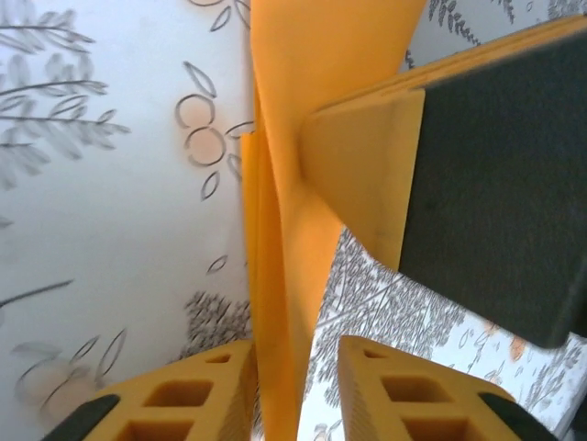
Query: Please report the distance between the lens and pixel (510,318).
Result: Pixel (510,318) sits about 6.9 cm away.
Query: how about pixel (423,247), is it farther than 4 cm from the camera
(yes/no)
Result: yes
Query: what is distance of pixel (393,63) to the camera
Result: About 10.8 cm from the camera.
